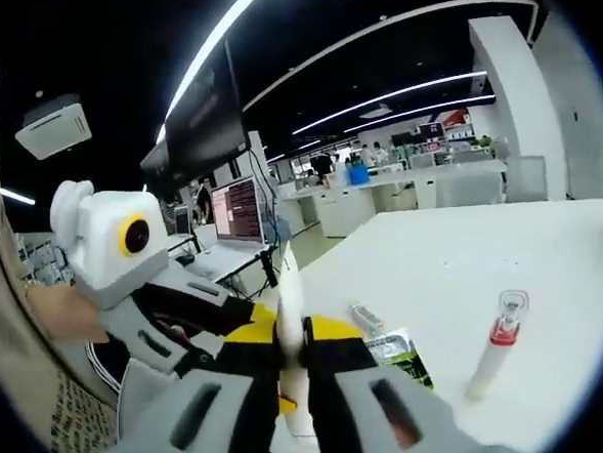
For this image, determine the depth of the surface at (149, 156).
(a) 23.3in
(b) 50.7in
(b)
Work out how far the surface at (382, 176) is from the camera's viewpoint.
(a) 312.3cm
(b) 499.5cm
(a)
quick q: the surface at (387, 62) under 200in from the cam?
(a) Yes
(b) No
(a)
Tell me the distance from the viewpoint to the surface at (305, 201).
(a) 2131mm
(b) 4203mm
(b)
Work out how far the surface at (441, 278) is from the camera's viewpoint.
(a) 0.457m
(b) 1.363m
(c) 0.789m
(a)
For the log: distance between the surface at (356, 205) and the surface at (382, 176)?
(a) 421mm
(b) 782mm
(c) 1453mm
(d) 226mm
(b)
